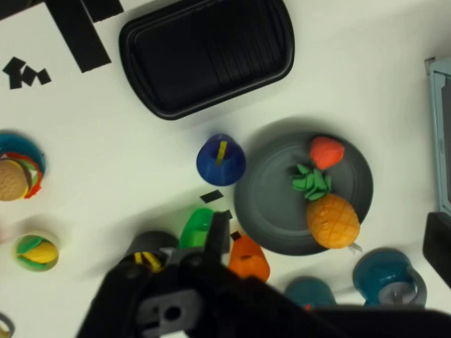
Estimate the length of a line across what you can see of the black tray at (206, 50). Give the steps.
Actual span ≈ 26.3 cm
Edge pixels: (128, 79), (289, 17)
Span in the image = √((289 − 128)² + (79 − 17)²) = 173 px
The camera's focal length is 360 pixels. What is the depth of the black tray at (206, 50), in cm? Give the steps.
Depth = focal length × actual span / span in the image = 360 × 26.3 / 173 = 54.7 cm
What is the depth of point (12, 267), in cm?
69.0
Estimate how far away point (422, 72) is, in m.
0.614
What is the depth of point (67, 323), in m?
0.758
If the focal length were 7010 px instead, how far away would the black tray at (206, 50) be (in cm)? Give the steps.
Depth = focal length × actual span / span in the image = 7010 × 26.3 / 173 = 1065.7 cm
